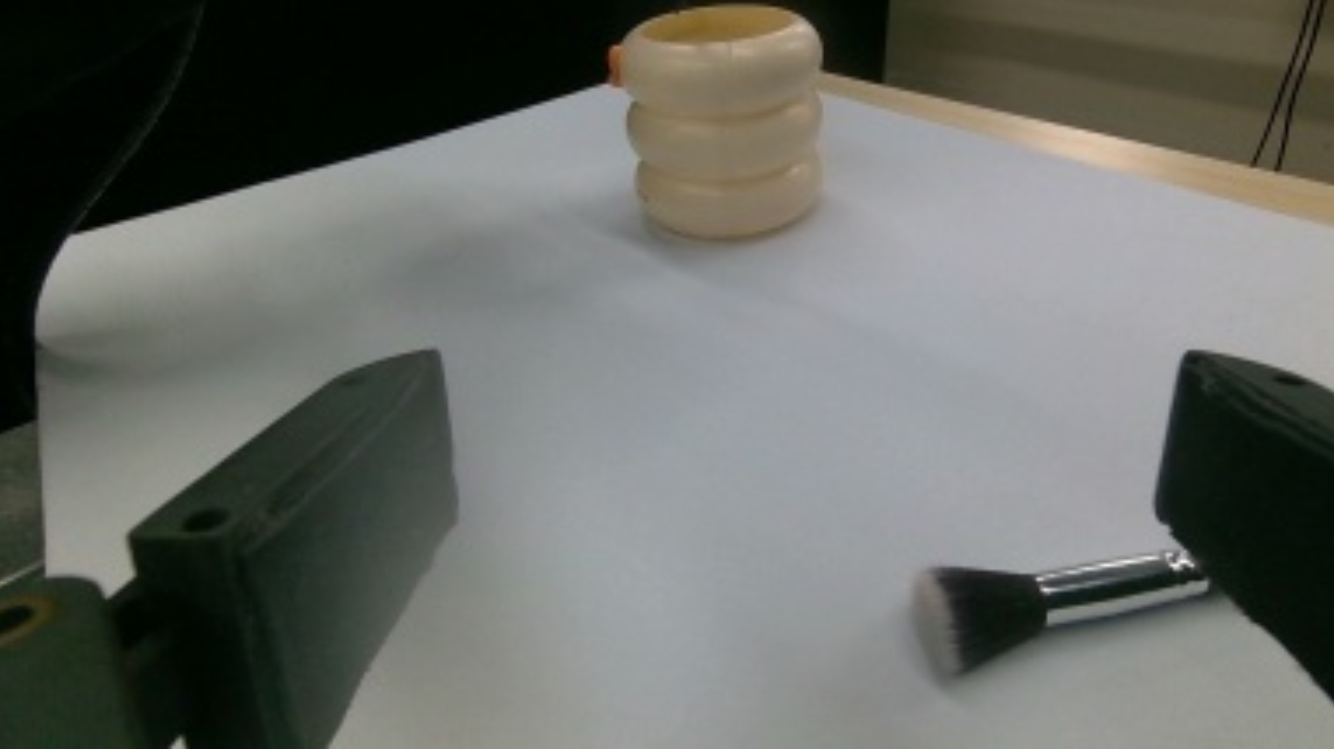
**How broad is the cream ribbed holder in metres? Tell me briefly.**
Side to side, the width of the cream ribbed holder is about 0.10 metres.

